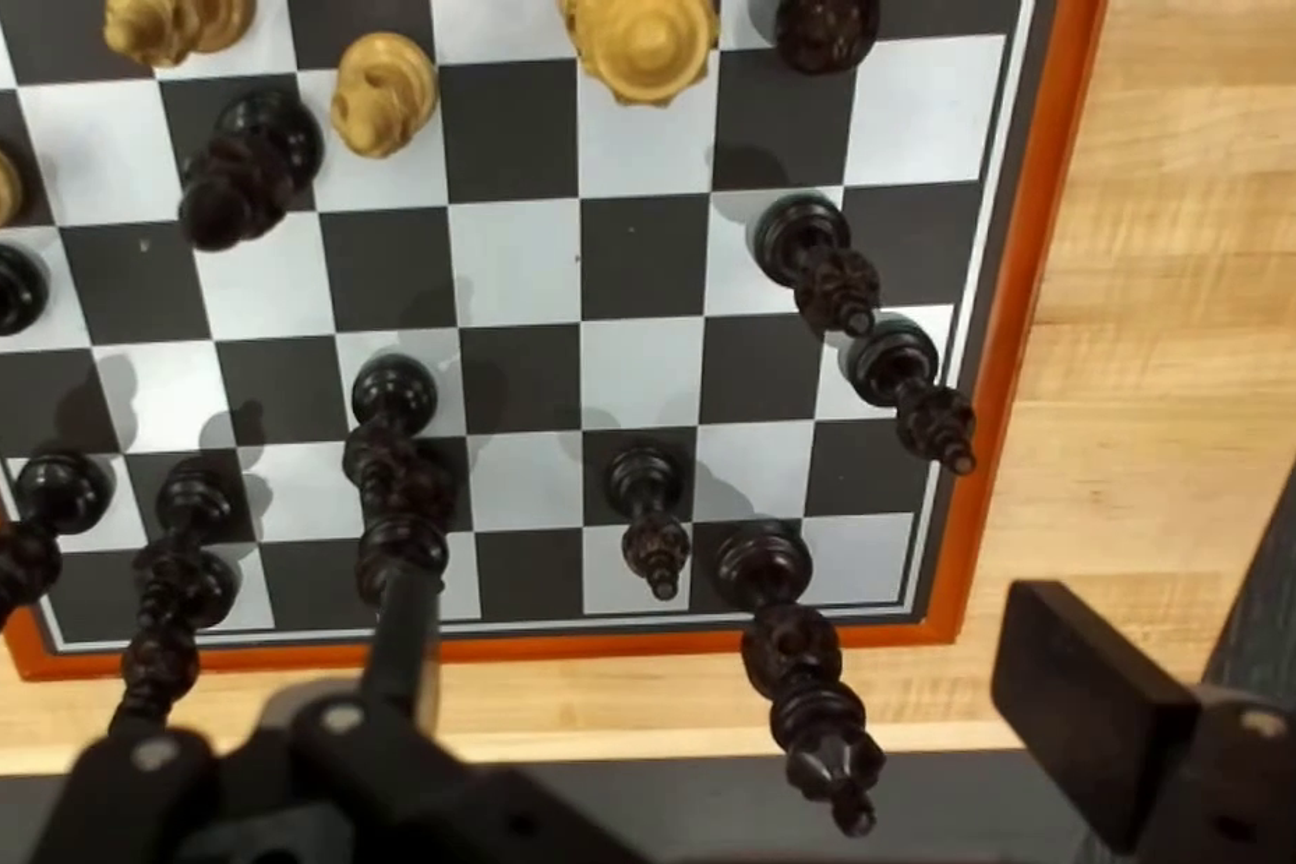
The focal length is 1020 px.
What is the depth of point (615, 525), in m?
0.37
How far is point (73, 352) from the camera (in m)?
0.33
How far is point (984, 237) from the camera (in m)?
0.31
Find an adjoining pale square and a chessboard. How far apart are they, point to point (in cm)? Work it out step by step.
Adjoining pale square: pixel (639, 353), depth ≈ 33.3 cm
Chessboard: pixel (522, 253), depth ≈ 31.6 cm
Difference in the image plane ≈ 4.7 cm
Depth difference = 33.3 − 31.6 = 1.7 cm
Distance = √(difference in the image plane² + depth difference²) = √(4.7² + 1.7²) = 5.0 cm
